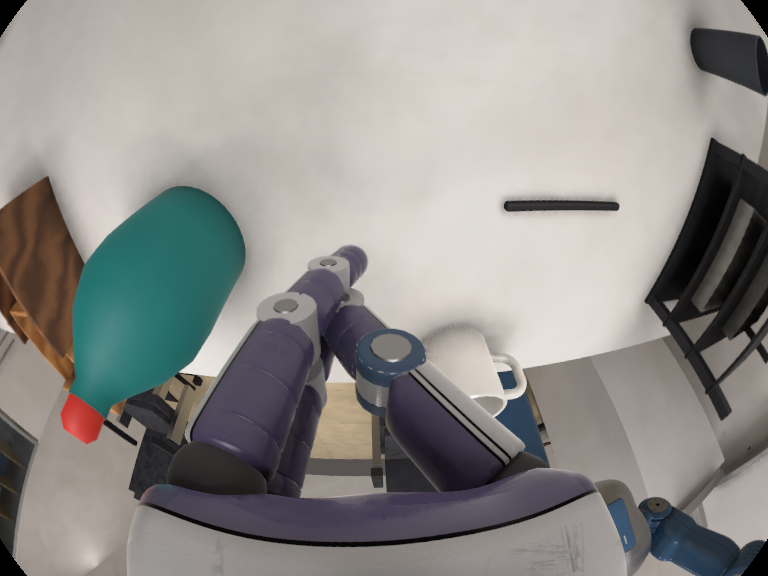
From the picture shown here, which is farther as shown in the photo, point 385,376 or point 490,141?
point 490,141

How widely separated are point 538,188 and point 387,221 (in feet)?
0.410

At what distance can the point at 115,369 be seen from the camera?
92mm

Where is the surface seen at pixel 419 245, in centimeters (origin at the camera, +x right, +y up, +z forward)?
(2.8, 3.4, 21.9)

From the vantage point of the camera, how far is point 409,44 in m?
0.122

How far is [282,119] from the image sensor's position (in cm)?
15.0

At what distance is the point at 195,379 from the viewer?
1665mm

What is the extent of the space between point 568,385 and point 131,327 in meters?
1.364

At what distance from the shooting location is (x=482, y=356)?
0.253 meters

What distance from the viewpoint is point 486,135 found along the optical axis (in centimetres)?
16.2

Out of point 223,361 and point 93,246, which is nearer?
point 93,246

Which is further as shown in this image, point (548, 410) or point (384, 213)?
point (548, 410)

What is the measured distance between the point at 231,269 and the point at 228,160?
82 millimetres

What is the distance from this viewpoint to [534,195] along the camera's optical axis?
0.191 meters

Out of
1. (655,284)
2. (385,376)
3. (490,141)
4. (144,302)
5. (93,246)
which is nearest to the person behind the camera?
(385,376)

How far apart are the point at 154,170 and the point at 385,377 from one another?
23.8 cm

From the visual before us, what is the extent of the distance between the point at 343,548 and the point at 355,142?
19.1cm

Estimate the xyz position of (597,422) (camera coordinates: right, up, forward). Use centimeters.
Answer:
(83.0, -52.3, 75.9)

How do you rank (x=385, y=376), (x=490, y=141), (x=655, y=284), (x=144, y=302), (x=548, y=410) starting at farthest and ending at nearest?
(x=548, y=410) > (x=655, y=284) > (x=490, y=141) > (x=144, y=302) > (x=385, y=376)

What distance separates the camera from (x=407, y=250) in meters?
0.222

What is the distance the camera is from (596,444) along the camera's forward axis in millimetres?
733

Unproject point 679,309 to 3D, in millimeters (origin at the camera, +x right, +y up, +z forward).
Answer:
(402, -29, 220)

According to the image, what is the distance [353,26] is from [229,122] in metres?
0.103
